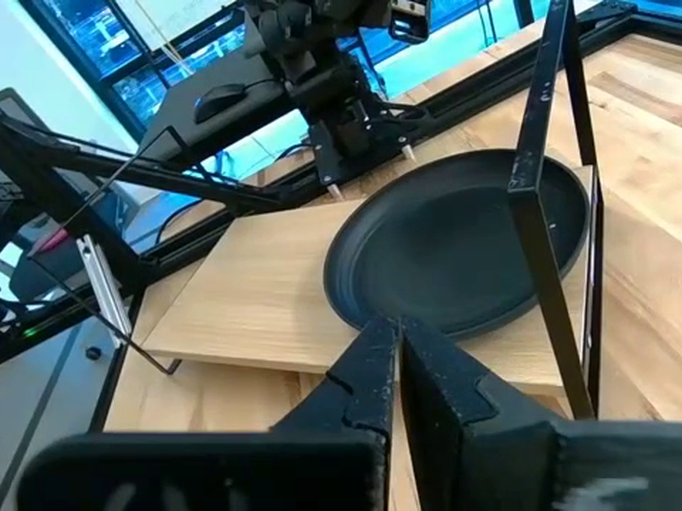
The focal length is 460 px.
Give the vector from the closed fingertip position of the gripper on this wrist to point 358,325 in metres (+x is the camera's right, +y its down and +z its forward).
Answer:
(-0.001, 0.025, 0.183)

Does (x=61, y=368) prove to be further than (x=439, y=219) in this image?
Yes

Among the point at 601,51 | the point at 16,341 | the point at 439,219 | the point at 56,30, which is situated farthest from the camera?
the point at 56,30

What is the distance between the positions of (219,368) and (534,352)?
306 mm

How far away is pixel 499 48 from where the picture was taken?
68.1 cm

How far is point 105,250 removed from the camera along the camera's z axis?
0.620 metres

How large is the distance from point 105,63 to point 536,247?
3515 millimetres

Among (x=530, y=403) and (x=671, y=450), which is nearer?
(x=671, y=450)

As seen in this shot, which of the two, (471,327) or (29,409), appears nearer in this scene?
(471,327)

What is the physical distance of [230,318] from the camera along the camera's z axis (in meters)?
0.427

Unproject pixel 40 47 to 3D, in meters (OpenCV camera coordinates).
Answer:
(-1.873, -1.298, 2.888)

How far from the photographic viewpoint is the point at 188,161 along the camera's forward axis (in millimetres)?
893

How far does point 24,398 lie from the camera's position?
2300 mm

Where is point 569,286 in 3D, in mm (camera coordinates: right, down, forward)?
(142, 19, 283)

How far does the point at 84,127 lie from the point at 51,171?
2977mm

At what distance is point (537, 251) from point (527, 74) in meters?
0.489

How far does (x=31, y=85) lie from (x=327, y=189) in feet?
10.257

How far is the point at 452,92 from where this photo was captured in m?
0.624

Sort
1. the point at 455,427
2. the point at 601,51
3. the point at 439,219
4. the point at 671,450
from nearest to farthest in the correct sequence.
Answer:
the point at 671,450 < the point at 455,427 < the point at 439,219 < the point at 601,51

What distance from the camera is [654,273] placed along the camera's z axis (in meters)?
0.316

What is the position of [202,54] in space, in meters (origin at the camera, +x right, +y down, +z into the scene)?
(-0.867, -1.260, 2.901)

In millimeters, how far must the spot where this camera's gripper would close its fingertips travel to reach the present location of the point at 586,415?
200

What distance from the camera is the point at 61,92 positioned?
298.7cm

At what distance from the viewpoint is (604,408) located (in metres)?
0.269

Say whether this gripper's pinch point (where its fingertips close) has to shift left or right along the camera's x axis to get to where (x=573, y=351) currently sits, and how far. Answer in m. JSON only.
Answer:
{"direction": "right", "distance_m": 0.098}

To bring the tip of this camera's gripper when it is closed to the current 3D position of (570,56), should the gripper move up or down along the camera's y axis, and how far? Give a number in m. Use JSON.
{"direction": "up", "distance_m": 0.153}

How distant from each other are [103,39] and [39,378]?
2.094 meters
